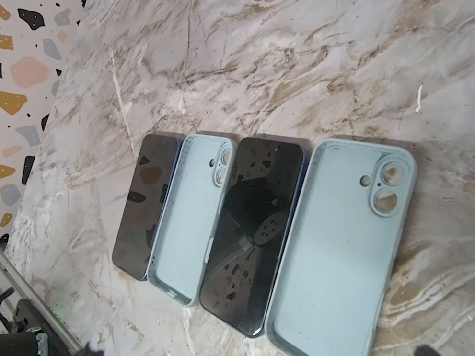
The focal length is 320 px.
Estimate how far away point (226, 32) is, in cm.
35.2
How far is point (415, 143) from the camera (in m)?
0.215
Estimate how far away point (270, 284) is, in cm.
24.7
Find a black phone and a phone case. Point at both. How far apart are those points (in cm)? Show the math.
Black phone: at (269, 168), depth ~ 26.8 cm
Phone case: at (345, 232), depth ~ 22.7 cm
Difference across the image ~ 6.8 cm
Depth difference = 26.8 - 22.7 = 4.1 cm
Total distance = sqrt(difference across the image**2 + depth difference**2) = sqrt(6.8**2 + 4.1**2) = 7.9 cm
